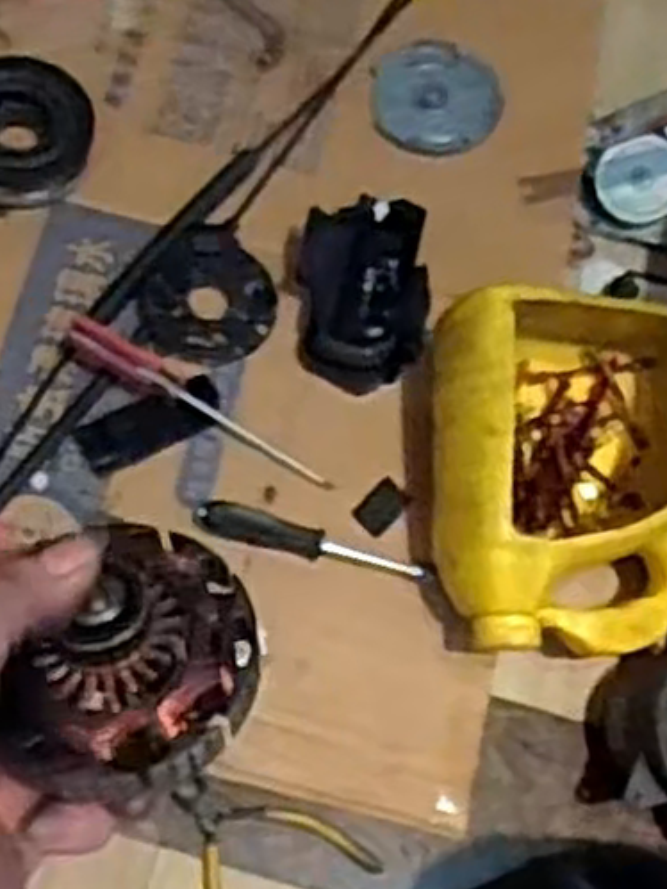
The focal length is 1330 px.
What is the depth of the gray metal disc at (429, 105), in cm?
101.6
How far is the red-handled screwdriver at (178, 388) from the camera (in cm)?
89.4
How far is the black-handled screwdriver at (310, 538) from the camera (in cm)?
86.6
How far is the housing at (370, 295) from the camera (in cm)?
91.0
